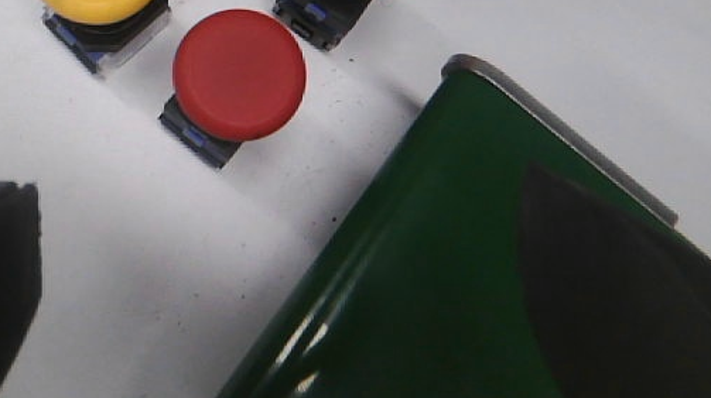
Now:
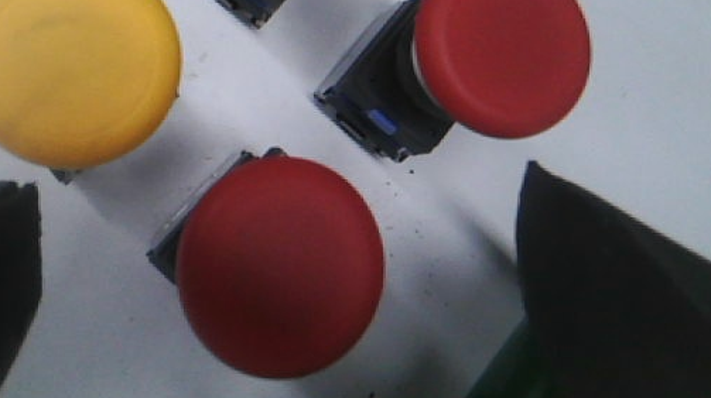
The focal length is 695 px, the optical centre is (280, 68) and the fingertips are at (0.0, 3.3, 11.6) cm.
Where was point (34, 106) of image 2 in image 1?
out of view
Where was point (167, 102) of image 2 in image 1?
out of view
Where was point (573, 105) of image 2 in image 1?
out of view
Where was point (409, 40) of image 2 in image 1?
out of view
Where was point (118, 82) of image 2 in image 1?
out of view
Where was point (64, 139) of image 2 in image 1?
[94, 2]
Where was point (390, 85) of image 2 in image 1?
out of view
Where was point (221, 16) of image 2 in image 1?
out of view
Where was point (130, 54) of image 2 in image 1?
out of view
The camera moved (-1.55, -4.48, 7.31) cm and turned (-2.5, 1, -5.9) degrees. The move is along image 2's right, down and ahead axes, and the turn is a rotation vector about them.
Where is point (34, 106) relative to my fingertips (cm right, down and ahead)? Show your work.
Match in image 1: out of view, so can't triangulate
Depth by eye ≈ 12.1 cm
Right of the camera = (x - centre x) * depth / focal length = (34 - 280) * 12.1 / 695 = -4.3 cm
Down from the camera = (y - centre y) * depth / focal length = (106 - 68) * 12.1 / 695 = 0.7 cm
From the fingertips = (right, down, depth) - fingertips = (-4.3, 0.7, 12.1) - (0.0, 3.3, 11.6) = (-4.3, -2.6, 0.5) cm
Between the fingers? no
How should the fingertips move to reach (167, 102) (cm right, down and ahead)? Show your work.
Match in image 1: out of view, so can't triangulate
Depth by eye ≈ 12.8 cm
Right of the camera = (x - centre x) * depth / focal length = (167 - 280) * 12.8 / 695 = -2.1 cm
Down from the camera = (y - centre y) * depth / focal length = (102 - 68) * 12.8 / 695 = 0.6 cm
From the fingertips = (right, down, depth) - fingertips = (-2.1, 0.6, 12.8) - (0.0, 3.3, 11.6) = (-2.1, -2.7, 1.2) cm
Between the fingers? no
